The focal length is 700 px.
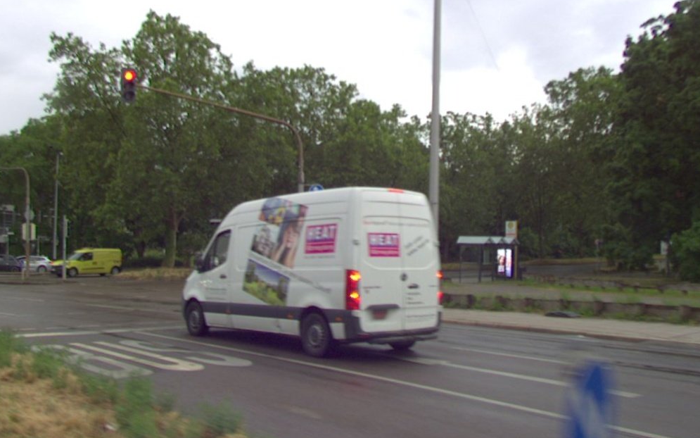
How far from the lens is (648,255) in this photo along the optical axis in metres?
36.7

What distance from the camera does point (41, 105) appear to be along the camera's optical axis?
4406cm

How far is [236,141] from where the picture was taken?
131ft

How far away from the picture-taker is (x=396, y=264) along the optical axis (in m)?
10.5

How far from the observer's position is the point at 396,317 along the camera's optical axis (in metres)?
10.4

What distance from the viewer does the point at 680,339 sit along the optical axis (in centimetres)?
1296

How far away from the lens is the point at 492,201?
6746 centimetres

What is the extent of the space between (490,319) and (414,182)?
41.2m

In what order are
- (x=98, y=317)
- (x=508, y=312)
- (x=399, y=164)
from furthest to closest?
(x=399, y=164)
(x=98, y=317)
(x=508, y=312)

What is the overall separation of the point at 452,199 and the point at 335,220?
55.2 m

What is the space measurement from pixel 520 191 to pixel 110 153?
44.5 meters

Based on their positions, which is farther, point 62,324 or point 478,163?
point 478,163

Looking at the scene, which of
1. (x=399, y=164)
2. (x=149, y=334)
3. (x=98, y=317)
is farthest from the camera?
(x=399, y=164)

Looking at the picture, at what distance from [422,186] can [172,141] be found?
75.6ft

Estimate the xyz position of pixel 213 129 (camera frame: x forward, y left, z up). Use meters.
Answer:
(44.27, 8.66, 5.44)

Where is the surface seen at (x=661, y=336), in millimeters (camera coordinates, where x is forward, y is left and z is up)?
(13467, -5895, -2170)

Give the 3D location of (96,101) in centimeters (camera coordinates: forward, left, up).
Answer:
(4226, 1539, 690)

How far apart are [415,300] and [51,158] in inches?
2509

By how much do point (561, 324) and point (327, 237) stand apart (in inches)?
304

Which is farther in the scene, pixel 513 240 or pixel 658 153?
pixel 513 240

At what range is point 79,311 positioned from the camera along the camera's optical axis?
21.8 metres

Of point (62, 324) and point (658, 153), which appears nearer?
point (62, 324)

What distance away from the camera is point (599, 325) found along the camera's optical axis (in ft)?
51.1
